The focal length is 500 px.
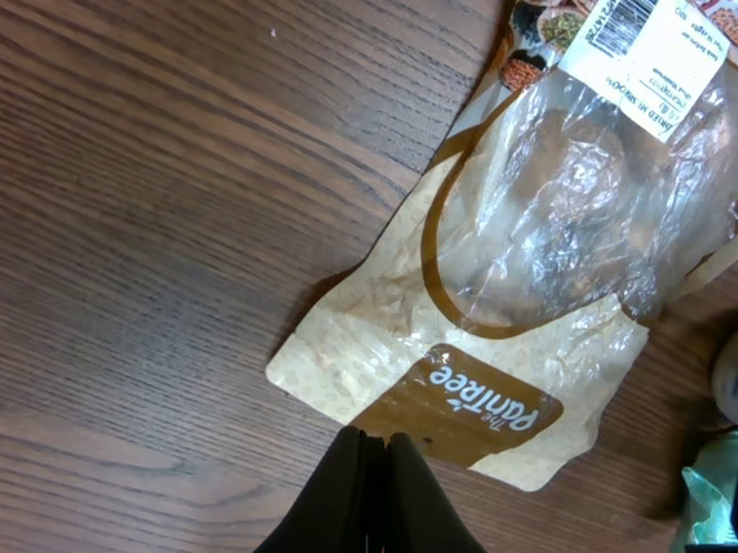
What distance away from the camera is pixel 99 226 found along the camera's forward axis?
0.193 meters

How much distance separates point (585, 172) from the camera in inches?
6.81

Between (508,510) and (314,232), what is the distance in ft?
0.594

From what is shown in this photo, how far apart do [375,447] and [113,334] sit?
6.39 inches

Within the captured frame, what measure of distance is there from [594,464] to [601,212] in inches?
5.85

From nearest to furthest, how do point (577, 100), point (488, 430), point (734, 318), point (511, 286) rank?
1. point (577, 100)
2. point (511, 286)
3. point (488, 430)
4. point (734, 318)

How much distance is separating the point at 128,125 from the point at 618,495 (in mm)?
296

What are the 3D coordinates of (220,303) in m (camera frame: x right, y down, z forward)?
(-0.062, 0.011, 0.208)

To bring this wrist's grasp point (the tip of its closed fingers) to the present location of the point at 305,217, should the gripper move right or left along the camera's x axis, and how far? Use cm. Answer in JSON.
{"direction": "left", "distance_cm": 2.5}

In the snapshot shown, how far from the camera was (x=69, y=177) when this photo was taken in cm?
18.6

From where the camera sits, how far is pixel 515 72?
6.78 inches

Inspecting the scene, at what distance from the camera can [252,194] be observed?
0.195 metres

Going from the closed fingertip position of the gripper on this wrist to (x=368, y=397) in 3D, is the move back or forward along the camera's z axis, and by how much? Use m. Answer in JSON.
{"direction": "forward", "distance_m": 0.113}

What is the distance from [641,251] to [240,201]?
155mm

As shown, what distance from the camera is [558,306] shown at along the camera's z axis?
0.644 feet

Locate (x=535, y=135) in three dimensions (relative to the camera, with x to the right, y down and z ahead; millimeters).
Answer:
(59, -49, 175)

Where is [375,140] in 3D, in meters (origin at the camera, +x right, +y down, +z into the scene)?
(0.003, -0.053, 0.193)

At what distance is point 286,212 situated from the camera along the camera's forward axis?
19.9 cm

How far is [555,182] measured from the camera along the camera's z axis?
174 mm

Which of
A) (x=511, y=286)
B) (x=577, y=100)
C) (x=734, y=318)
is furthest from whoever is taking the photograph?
(x=734, y=318)

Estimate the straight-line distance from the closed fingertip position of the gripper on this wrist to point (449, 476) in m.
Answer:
0.174

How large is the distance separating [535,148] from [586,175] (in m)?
0.020

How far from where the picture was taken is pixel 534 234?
182 mm

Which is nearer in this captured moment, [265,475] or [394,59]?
[394,59]

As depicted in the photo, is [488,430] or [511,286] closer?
[511,286]

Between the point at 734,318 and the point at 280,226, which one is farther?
the point at 734,318

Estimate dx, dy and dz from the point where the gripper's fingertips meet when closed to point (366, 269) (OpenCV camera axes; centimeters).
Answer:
(-0.1, -3.7, 11.1)
